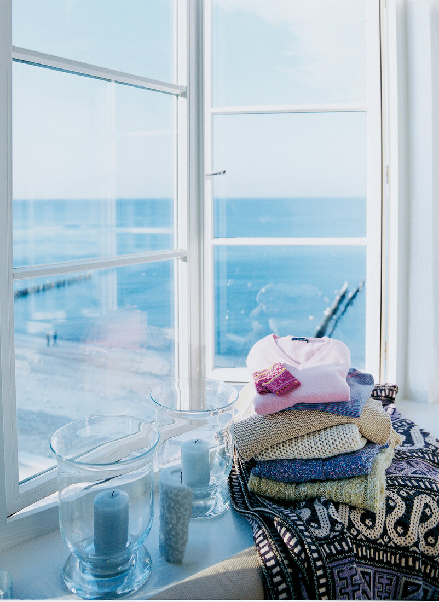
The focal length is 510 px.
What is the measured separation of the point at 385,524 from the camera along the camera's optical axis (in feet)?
3.34

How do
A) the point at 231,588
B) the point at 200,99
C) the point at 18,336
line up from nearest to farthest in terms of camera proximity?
the point at 231,588, the point at 18,336, the point at 200,99

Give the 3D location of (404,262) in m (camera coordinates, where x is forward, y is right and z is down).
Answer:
(1.71, 0.62, -0.13)

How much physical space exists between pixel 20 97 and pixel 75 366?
0.64m

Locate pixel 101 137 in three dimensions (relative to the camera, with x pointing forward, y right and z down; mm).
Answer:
(1352, -315, -436)

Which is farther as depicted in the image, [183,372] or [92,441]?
[183,372]

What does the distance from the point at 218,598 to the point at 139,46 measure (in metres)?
1.39

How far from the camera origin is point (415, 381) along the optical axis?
1729mm

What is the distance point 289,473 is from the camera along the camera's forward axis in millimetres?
1109

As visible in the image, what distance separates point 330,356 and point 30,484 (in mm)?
800

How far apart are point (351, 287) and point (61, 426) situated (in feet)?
3.56

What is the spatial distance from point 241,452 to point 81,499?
0.36 metres

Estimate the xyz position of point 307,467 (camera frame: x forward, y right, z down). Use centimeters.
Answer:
(110, 19, 36)

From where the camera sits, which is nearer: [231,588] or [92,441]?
[231,588]

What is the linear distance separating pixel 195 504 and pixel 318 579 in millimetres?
349

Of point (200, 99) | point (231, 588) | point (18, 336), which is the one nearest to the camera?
point (231, 588)

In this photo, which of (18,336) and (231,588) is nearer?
(231,588)

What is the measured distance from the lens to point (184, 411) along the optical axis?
1.16m

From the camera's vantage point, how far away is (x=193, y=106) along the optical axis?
1.61m

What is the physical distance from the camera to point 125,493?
943 millimetres

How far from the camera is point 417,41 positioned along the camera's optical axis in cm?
162

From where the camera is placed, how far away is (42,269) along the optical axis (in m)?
1.16

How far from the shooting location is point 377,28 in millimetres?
1673
